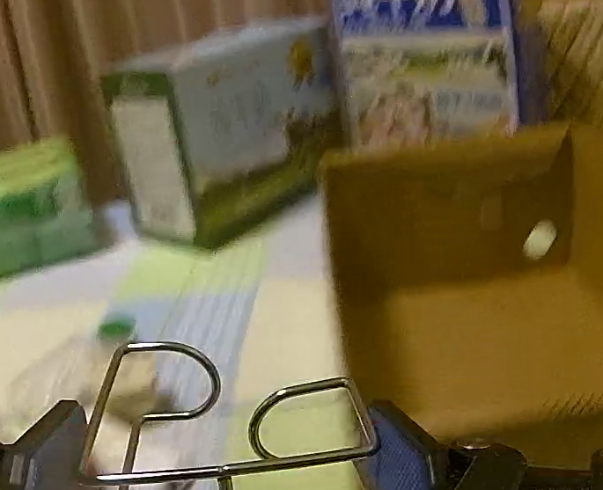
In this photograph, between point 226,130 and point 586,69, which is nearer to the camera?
point 226,130

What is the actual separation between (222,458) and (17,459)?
1.057 feet

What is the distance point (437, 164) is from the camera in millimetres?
513

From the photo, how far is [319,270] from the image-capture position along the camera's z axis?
2.055 ft

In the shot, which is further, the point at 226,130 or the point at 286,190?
the point at 286,190

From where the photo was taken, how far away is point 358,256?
1.797 feet

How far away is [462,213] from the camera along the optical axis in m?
0.53

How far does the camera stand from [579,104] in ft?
2.51

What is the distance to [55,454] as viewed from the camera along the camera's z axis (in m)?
0.11

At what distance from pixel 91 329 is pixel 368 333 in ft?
0.83

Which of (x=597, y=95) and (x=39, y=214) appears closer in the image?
(x=39, y=214)

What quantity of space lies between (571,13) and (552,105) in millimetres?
121

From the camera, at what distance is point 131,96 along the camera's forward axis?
66.0 cm

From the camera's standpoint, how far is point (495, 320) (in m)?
0.50

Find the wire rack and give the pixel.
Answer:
[224, 471]

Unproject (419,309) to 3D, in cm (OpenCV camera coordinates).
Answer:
(9.7, 5.2, 53.5)

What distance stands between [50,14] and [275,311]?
127.7 cm

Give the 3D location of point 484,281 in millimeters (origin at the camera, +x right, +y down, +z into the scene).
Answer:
(159, 31, 556)
